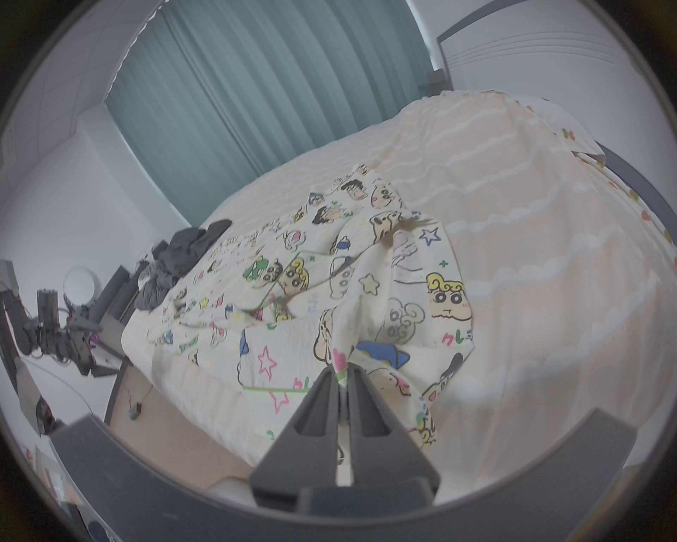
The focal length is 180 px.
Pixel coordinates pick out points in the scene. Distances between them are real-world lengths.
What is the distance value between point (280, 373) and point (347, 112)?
5.534ft

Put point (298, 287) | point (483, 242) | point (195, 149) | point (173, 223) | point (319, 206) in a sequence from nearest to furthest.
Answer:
point (483, 242)
point (298, 287)
point (319, 206)
point (195, 149)
point (173, 223)

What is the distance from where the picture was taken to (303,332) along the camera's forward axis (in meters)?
0.133

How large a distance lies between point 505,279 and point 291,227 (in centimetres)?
31.5

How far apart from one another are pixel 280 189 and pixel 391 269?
629 mm

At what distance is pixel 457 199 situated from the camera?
20.2 centimetres

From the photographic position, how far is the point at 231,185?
173.5 cm

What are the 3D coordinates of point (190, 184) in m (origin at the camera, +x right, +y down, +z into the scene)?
(-1.764, -1.036, 1.688)

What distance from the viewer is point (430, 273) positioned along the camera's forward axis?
0.494 ft

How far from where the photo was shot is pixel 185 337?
0.260 m

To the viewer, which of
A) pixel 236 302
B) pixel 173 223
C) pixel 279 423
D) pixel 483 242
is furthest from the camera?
pixel 173 223

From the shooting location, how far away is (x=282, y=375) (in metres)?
0.121

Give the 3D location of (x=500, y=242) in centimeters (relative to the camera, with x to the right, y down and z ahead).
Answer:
(16.2, -2.9, 14.3)

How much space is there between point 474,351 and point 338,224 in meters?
0.221

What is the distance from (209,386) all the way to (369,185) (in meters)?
0.393

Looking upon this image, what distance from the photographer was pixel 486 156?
0.678 ft

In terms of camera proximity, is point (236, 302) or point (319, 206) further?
point (319, 206)

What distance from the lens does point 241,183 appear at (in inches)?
67.62

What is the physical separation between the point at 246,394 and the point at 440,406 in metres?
0.149

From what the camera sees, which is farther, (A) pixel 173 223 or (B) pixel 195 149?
(A) pixel 173 223

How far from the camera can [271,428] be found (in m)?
0.103

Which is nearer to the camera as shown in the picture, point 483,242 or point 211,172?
point 483,242

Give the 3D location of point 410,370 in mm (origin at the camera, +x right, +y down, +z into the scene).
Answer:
(46, 63, 102)
